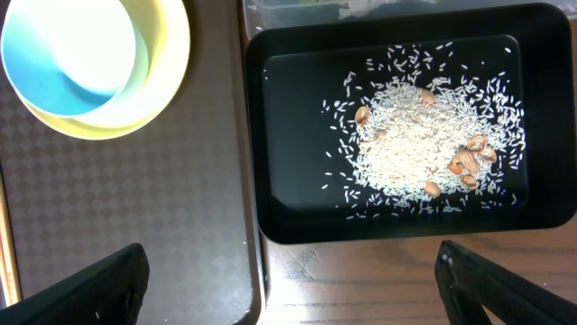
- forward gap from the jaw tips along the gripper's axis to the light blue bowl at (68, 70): 9.2 inches
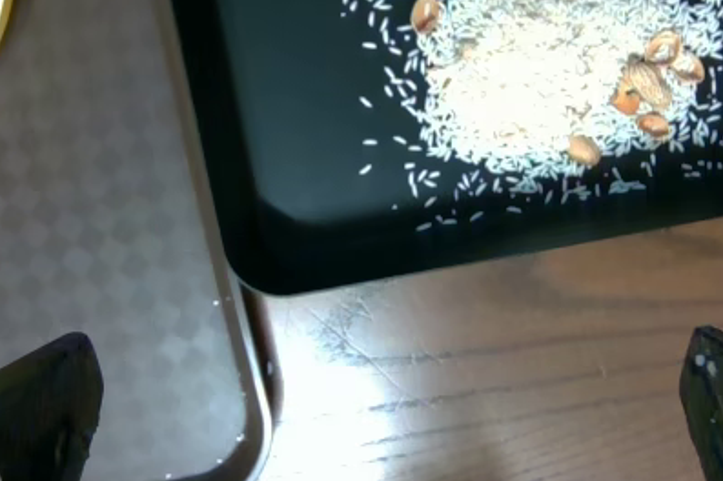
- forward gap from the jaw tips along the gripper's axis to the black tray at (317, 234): 6.9 inches
